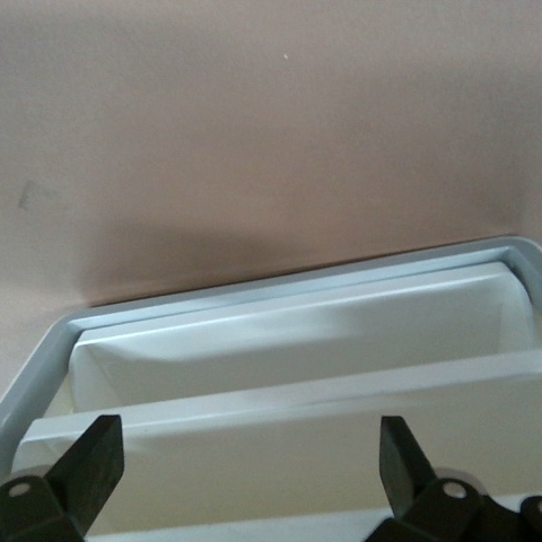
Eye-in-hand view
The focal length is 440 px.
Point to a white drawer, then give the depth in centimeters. <298, 339>, 26 cm
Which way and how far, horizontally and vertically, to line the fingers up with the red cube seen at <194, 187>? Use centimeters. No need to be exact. I don't see the red cube anywhere in the frame.
